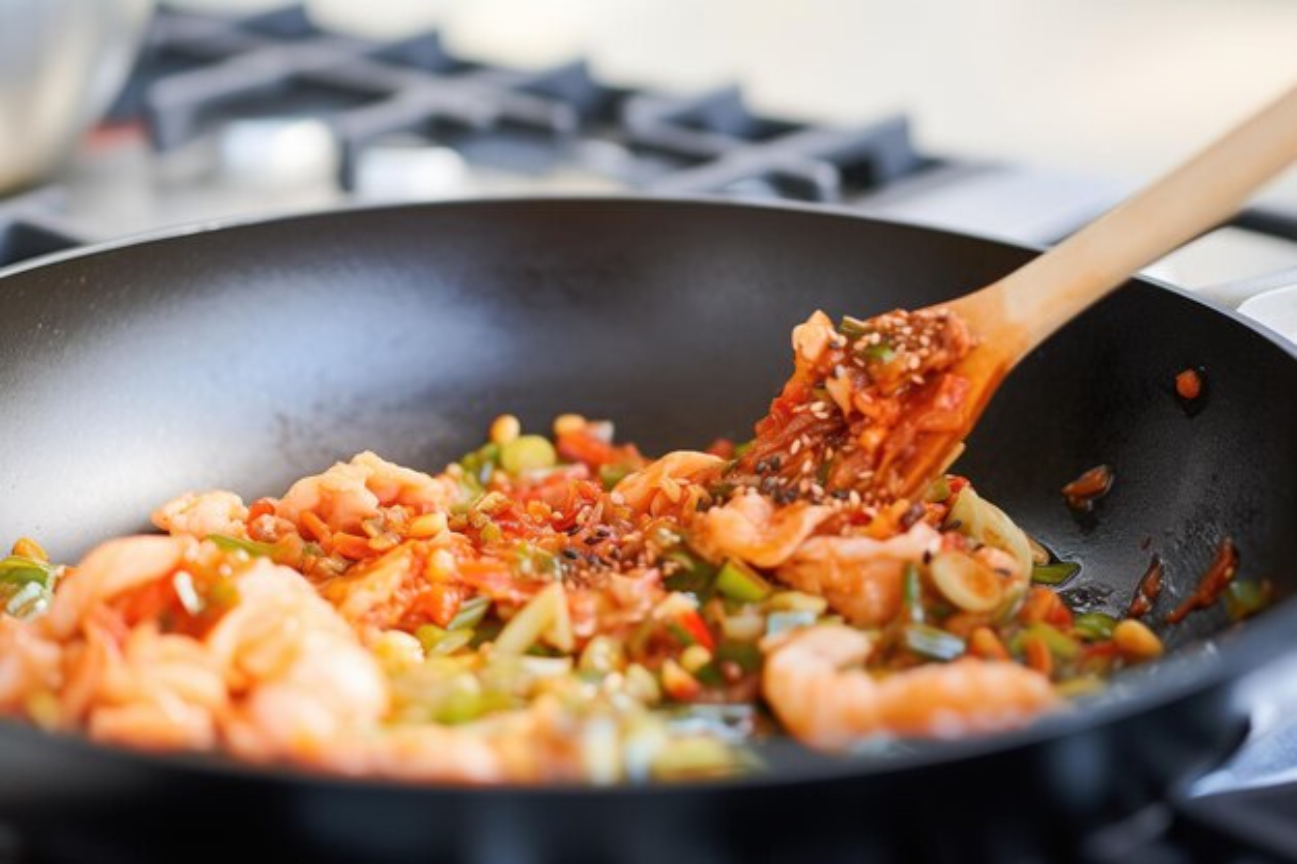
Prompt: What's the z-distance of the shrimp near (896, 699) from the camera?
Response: Looks like 0.417 meters.

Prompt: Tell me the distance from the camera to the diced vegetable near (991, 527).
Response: 0.523 meters or so.

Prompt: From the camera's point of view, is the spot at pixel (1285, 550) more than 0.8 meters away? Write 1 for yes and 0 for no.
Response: 0

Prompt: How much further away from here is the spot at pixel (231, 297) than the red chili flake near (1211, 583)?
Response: Around 0.107 meters deeper.

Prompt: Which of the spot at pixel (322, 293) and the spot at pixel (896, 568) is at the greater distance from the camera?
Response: The spot at pixel (322, 293), I'd say.

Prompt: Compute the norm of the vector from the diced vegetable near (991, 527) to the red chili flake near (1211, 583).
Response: I get 0.054 meters.

